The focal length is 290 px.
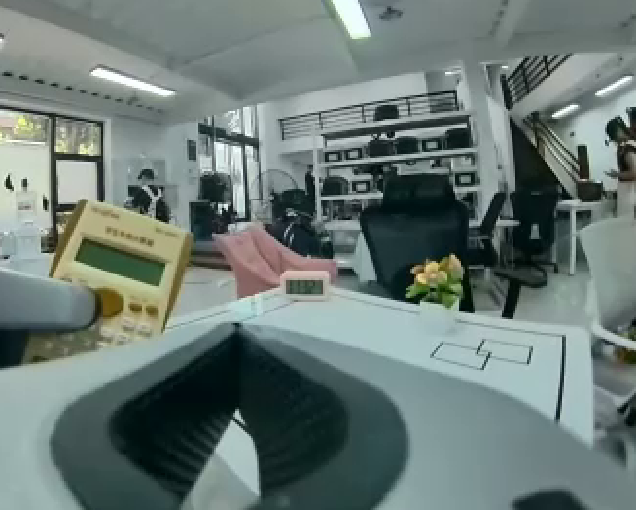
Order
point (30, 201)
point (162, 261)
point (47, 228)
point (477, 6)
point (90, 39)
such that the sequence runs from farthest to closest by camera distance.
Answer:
point (47, 228), point (30, 201), point (477, 6), point (90, 39), point (162, 261)

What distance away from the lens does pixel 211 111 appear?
3961mm

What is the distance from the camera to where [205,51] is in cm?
266.3

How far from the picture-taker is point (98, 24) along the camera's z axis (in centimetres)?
166.1

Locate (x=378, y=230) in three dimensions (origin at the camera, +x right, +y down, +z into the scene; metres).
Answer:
(0.272, -0.104, 1.352)

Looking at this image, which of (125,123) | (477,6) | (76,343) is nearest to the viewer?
(76,343)

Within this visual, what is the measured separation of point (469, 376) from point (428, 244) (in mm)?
925

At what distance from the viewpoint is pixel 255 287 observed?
1711 mm

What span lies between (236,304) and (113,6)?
2741mm

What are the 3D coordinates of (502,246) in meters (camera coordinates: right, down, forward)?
(1.910, -0.021, 2.974)

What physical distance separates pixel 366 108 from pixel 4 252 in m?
5.525

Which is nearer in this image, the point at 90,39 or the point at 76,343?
the point at 76,343

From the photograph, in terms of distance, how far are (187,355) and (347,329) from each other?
0.612 m

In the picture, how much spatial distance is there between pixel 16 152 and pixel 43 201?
833mm

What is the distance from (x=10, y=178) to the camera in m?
2.479

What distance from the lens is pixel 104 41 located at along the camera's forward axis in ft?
5.880

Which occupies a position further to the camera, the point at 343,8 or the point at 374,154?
the point at 374,154

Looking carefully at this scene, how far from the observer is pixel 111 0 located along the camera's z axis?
4.703 ft

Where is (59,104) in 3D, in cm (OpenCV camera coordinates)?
(-366.8, -204.0, 277.4)

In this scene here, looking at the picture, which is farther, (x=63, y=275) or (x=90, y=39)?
(x=90, y=39)

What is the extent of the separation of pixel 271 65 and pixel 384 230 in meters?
3.105

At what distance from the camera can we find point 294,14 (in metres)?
2.203

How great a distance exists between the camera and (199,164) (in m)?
4.307
